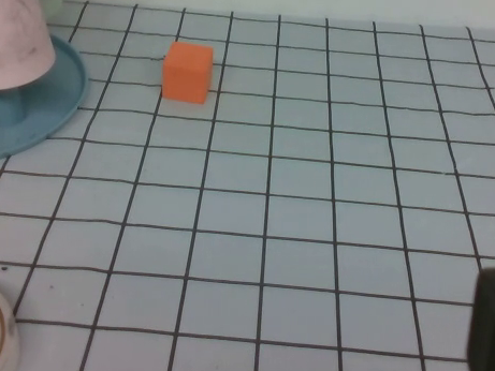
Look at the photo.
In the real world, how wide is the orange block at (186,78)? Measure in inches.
1.5 in
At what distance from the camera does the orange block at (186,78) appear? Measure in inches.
20.0 in
